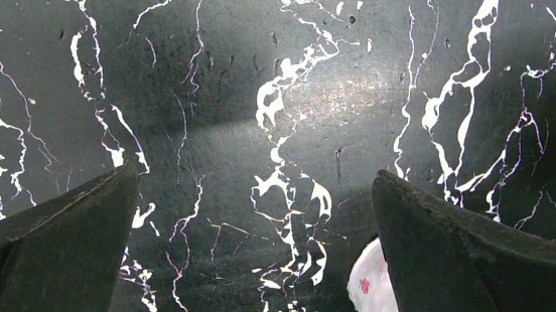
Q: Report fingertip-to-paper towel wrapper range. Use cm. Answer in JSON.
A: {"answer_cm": 15.7}
